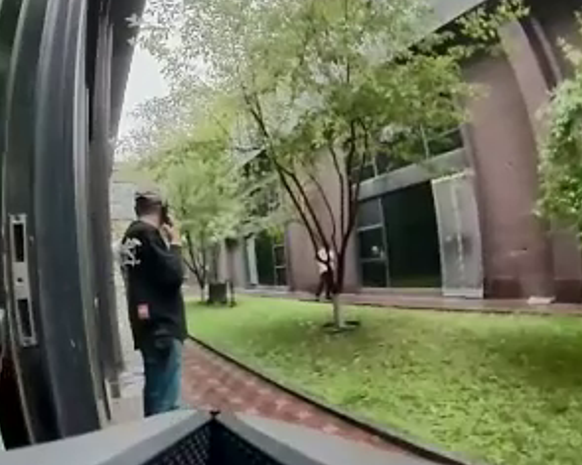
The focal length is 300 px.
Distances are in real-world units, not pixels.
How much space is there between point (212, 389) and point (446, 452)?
2114mm

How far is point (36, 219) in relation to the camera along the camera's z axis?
28.0cm

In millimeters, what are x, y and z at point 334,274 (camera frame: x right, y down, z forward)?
(694, 657, 4745)

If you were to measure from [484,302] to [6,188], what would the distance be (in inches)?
260.65

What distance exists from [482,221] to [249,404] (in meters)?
5.898

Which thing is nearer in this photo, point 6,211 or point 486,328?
point 6,211

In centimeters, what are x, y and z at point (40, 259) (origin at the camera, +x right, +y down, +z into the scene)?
(-30.1, 2.6, 27.8)

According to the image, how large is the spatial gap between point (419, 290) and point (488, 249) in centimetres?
192.5

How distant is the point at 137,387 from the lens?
8.982ft

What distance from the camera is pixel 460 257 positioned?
634.1cm

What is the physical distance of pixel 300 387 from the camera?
2.544 meters

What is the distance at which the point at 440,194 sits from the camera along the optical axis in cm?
672.5

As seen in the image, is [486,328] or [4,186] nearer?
[4,186]

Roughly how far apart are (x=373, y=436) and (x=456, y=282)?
18.425 feet

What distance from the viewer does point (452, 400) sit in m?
1.972

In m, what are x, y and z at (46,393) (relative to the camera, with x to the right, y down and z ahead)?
(-0.294, 0.198, 0.252)

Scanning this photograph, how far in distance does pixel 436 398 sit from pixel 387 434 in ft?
2.101

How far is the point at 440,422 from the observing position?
1.713 meters

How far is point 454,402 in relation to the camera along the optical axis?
6.343 ft

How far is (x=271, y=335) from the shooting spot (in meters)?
4.409
